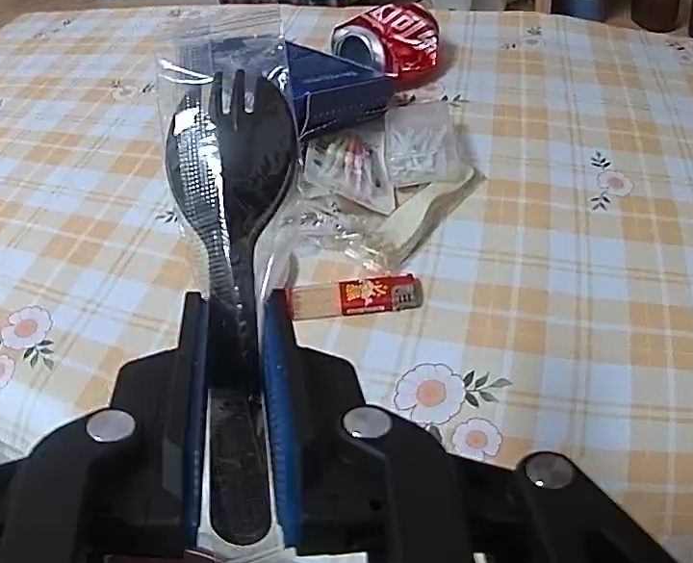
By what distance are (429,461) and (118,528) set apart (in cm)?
4.2

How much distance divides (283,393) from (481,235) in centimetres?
33.2

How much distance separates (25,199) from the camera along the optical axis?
1.507ft

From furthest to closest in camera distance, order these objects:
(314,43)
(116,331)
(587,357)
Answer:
(314,43) > (116,331) > (587,357)

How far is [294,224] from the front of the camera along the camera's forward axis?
40.7 cm

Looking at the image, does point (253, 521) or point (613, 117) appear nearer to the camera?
point (253, 521)

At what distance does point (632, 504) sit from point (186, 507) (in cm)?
28.2

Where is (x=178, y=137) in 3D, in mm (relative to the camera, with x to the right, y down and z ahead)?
(-36, -31, 121)

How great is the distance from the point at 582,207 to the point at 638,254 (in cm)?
5.8

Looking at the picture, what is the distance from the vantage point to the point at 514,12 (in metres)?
0.620

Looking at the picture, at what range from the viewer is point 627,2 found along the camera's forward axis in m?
0.685

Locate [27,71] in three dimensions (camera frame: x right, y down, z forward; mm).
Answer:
(-394, -253, 626)

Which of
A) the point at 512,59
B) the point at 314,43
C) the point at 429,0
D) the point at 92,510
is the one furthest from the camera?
the point at 429,0

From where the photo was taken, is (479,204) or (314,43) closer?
(479,204)

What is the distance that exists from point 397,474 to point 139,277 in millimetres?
355

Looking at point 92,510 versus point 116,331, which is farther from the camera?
point 116,331

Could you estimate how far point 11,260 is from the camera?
0.410 m

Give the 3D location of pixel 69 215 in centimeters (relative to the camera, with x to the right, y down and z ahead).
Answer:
(-22.4, -4.9, 44.3)

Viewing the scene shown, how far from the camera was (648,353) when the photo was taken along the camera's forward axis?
33.1cm

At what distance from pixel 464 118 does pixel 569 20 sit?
0.245 meters

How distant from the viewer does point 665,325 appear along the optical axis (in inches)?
13.45

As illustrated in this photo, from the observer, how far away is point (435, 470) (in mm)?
78

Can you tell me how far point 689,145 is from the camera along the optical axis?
0.451m
